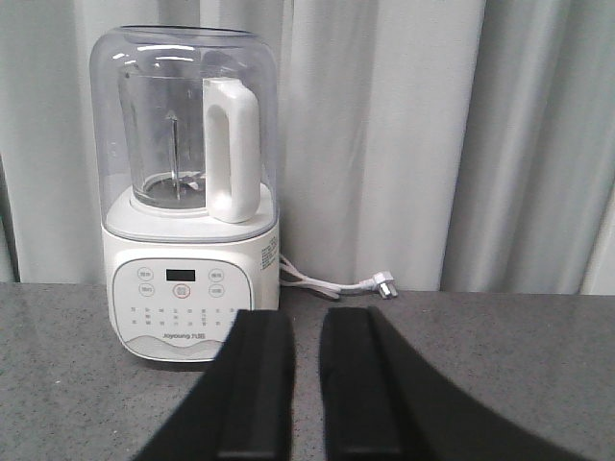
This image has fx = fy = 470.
The 3D distance between pixel <313, 234> and pixel <393, 350> comes to 24.2 in.
Seen from the camera, pixel <275, 185> lies at a depth of 23.2 in.
The difference in camera distance, pixel <173, 160> minus pixel <393, 350>, is 17.4 in.
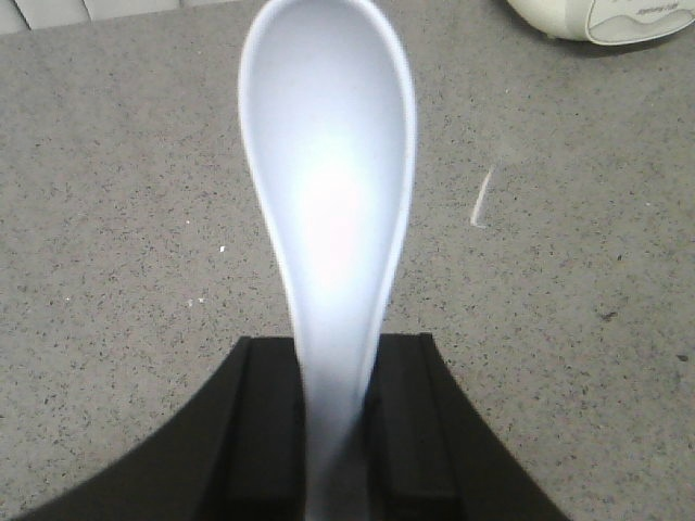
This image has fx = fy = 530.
The 3D distance between pixel <119, 361> and pixel <270, 193> comes to 12.5 in.
Seen from the camera, pixel <178, 358> lies at a depth of 14.9 in.
The difference in camera distance, pixel <383, 84> minus pixel <480, 426>, is 1.0 in.
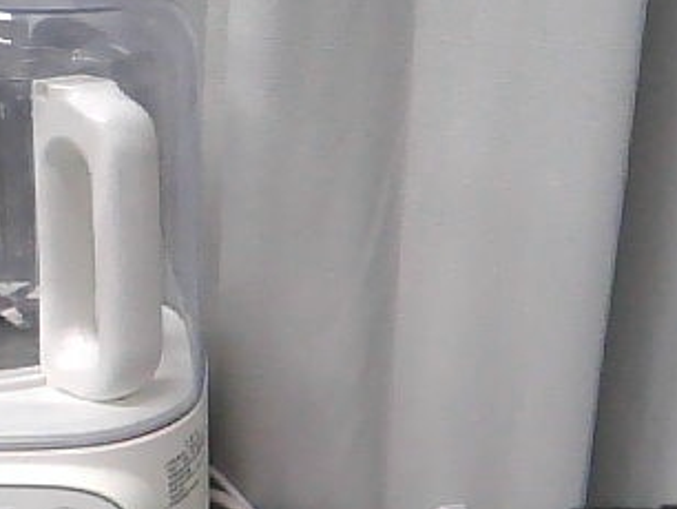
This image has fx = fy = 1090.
The 3D distance between pixel <321, 49> and pixel <490, 244> comes to 6.3 in.
Seen from the camera, pixel <490, 244> lies at a depth of 27.1 in.
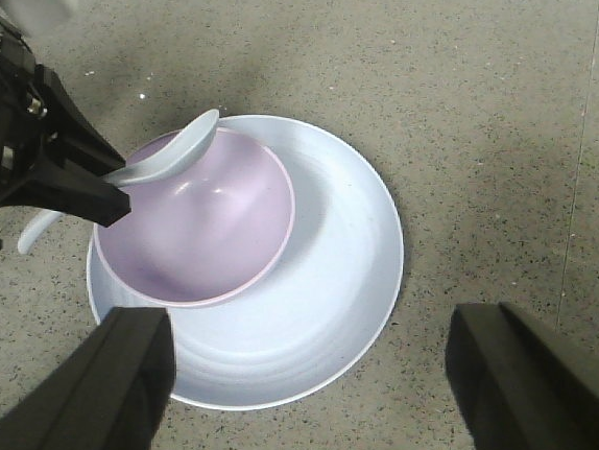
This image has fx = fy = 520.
The 3D distance between pixel <194, 219> and pixel <111, 249> comes to 2.7 in.
Seen from the camera, pixel <290, 345> lies at a depth of 14.4 in.
